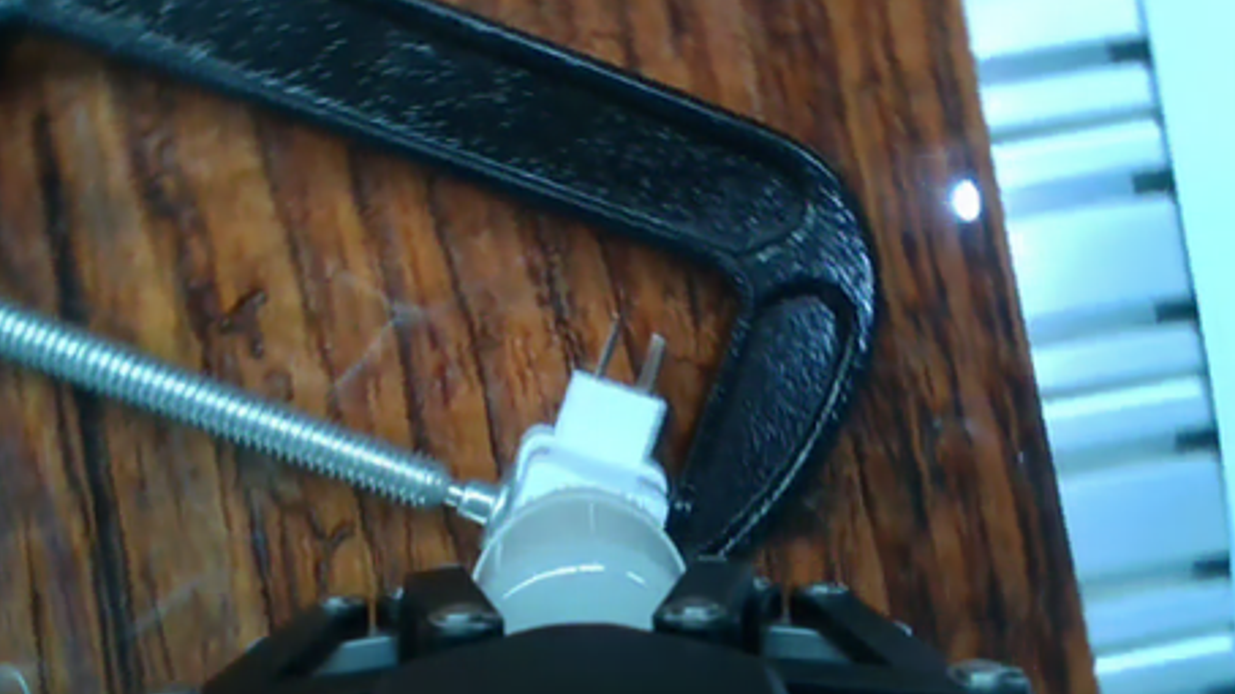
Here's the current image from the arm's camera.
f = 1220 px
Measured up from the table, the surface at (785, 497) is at 0.7 inches.
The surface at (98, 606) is 0.0 inches above the table.
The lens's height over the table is 14.0 inches.
